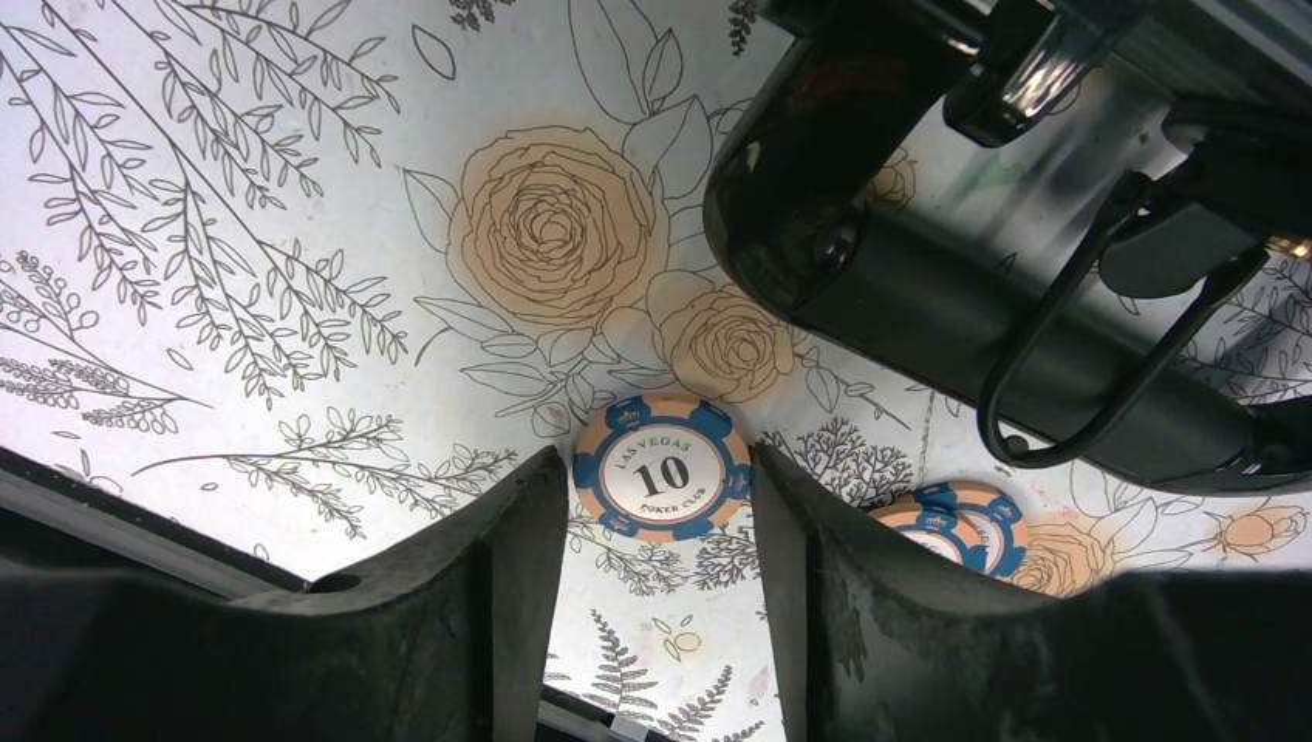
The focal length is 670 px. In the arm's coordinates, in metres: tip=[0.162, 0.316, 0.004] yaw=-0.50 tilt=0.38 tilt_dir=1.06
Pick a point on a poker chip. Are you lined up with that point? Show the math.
Poker chip: pixel (662, 459)
Where the gripper would land: (658, 460)
Gap right in the image ≈ 0.001 m
Gap up in the image ≈ 0.004 m
Image right, in the arm's axes = (cos(yaw), sin(yaw)) = (cos(-0.50), sin(-0.50)) = (0.878, -0.479)
Image up, in the arm's axes = (-sin(yaw), cos(yaw)) = (0.479, 0.878)
Move = gap right * image right + gap up * image up = 0.001 * (0.878, -0.479) + 0.004 * (0.479, 0.878) = (0.003, 0.003) m
New position = tip + move = (0.162, 0.316) + (0.003, 0.003) = (0.165, 0.319) m
Distance to move = sqrt(0.003^2 + 0.003^2) = 0.004 m
Lined up (within 0.02 m)? 0.004 < 0.02, so yes
